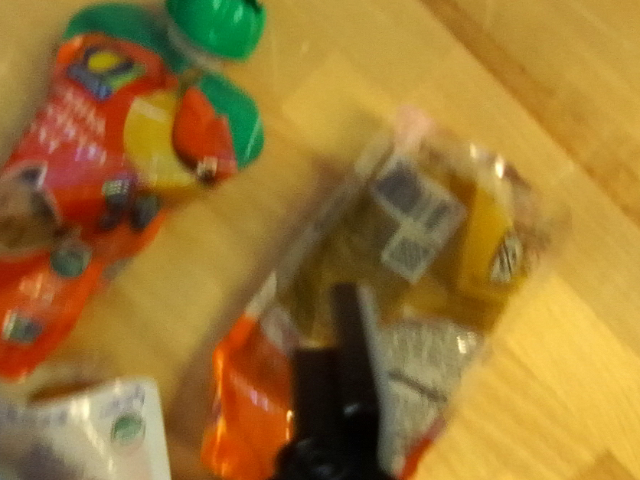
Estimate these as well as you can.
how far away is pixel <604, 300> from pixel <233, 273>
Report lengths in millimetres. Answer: approx. 123 mm
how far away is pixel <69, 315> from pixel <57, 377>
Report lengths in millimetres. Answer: approx. 33 mm
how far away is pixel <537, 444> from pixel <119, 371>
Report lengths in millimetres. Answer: approx. 146 mm
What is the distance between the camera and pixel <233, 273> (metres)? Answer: approx. 0.276 m
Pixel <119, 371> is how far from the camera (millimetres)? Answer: approx. 282 mm
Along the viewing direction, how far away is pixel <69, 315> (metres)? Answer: approx. 0.260 m
